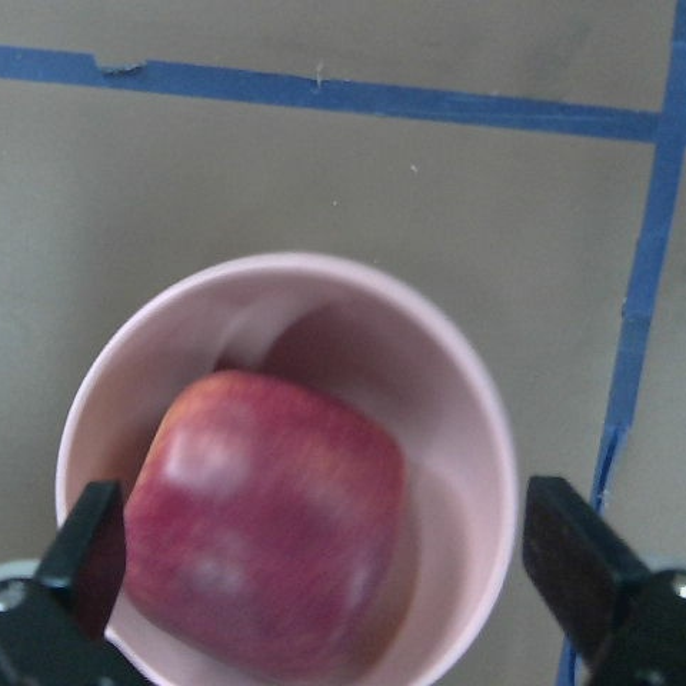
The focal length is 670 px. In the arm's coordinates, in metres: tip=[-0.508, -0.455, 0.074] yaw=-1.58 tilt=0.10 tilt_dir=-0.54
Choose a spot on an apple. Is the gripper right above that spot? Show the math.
Apple: pixel (263, 508)
Where the gripper would land: (317, 489)
Offset right in the picture ≈ -0.014 m
Offset up in the picture ≈ -0.004 m
Picture right, in the arm's axes = (cos(yaw), sin(yaw)) = (cos(-1.58), sin(-1.58)) = (-0.009, -1.000)
Picture up, in the arm's axes = (-sin(yaw), cos(yaw)) = (1.000, -0.009)
Move = offset right * picture right + offset up * picture up = -0.014 * (-0.009, -1.000) + (-0.004) * (1.000, -0.009) = (-0.004, 0.014) m
Goal = tip + move = (-0.508, -0.455) + (-0.004, 0.014) = (-0.512, -0.441) m
Length of the move = sqrt((-0.004)^2 + 0.014^2) = 0.015 m
Lined up (within 0.02 m)? 0.015 < 0.02, so yes
